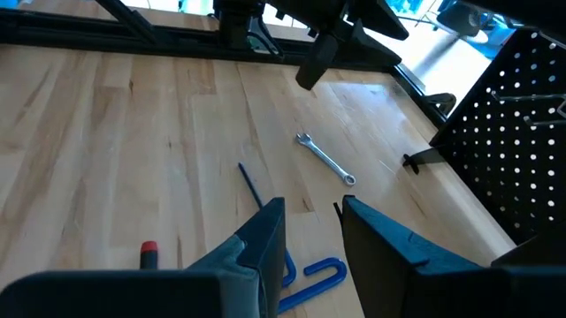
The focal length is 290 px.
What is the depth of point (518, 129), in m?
0.354
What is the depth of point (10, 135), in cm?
31.6
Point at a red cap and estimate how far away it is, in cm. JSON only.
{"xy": [150, 244], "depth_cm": 26.4}
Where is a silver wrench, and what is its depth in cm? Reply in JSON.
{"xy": [303, 138], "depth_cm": 42.7}
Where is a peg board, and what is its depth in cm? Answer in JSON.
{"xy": [504, 155], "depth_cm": 37.3}
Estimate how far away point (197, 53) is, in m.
0.507
